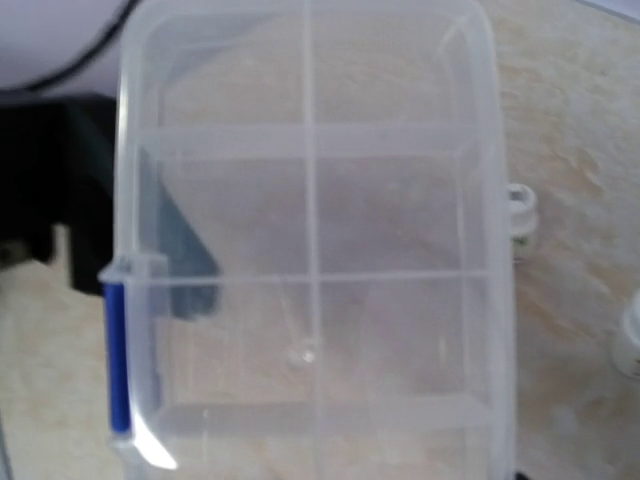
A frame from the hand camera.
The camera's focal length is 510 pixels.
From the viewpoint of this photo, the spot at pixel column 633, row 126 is 371 millimeters away.
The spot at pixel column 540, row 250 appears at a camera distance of 332 millimeters.
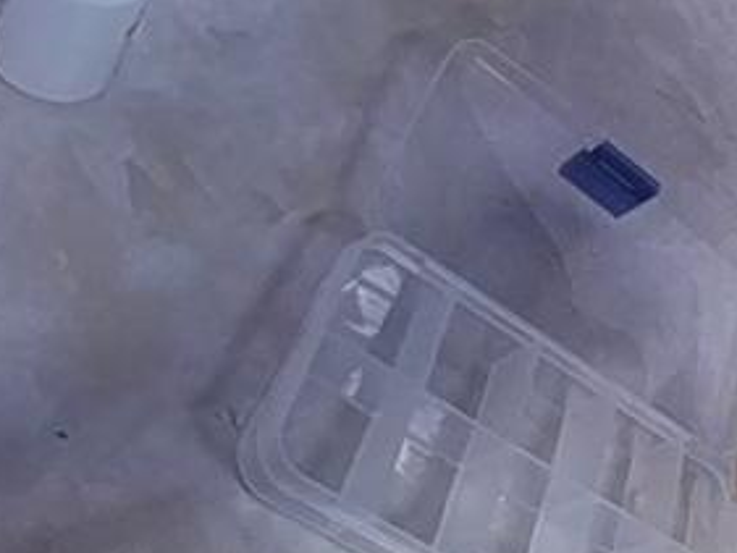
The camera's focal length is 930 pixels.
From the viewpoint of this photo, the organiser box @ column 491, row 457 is 222 millimeters away.
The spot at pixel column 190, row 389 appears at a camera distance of 192 millimeters.
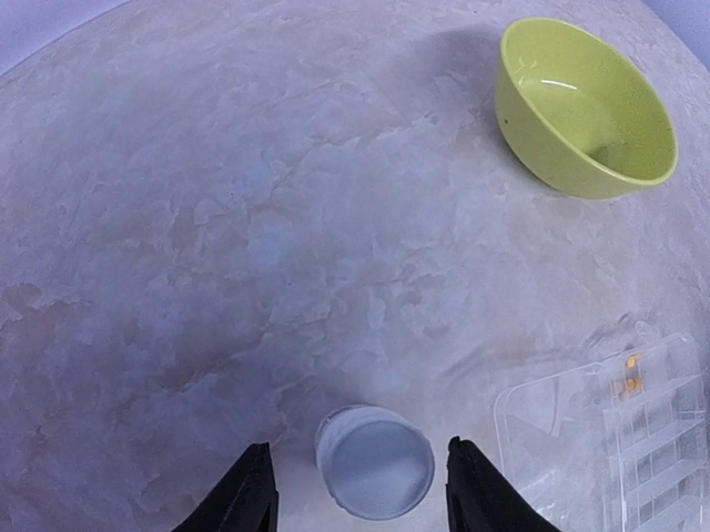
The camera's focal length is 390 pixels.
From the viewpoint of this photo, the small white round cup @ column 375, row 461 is 84 millimeters away.
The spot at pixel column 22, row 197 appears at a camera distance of 163 millimeters.
